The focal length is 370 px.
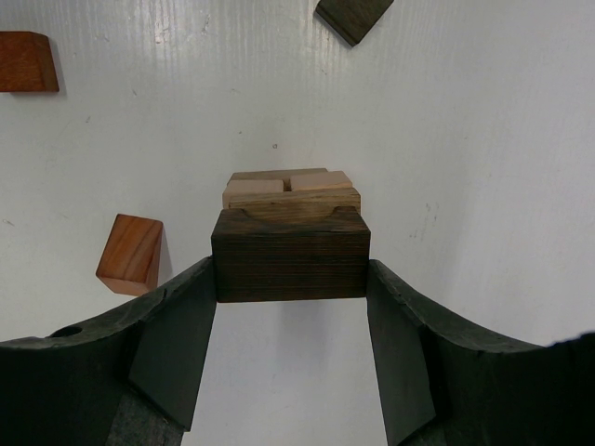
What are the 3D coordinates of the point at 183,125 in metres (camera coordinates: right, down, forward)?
(-0.073, -0.058, 0.220)

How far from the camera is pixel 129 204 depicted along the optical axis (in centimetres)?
23.5

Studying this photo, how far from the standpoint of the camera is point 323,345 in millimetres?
280

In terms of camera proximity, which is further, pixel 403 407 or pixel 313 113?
pixel 313 113

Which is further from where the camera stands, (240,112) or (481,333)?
(240,112)

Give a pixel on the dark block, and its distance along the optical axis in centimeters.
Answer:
[289,257], 13.9 centimeters

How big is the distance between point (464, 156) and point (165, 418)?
22.1 centimetres

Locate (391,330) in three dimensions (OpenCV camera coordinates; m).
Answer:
(0.024, 0.030, 0.101)

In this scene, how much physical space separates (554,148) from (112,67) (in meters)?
0.280

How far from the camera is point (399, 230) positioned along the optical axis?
0.827 feet

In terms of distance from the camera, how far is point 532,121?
23.2 cm

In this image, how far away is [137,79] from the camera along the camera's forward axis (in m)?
0.210

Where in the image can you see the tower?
(289, 191)

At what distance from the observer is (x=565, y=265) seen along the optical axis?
270mm

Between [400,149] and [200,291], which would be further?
[400,149]

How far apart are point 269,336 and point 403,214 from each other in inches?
5.27

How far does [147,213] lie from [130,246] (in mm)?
24

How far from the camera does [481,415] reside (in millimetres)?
56

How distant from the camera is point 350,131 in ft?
0.746
